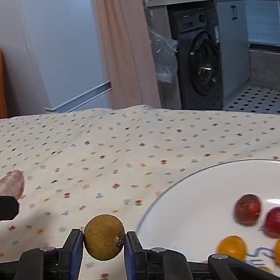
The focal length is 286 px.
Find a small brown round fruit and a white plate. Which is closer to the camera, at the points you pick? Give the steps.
Small brown round fruit: pixel (104, 237), depth ≈ 14.1 cm
White plate: pixel (193, 199), depth ≈ 23.9 cm
Depths: 14.1 < 23.9
Closer: small brown round fruit
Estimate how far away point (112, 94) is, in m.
1.244
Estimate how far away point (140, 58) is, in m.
1.205
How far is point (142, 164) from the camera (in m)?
0.347
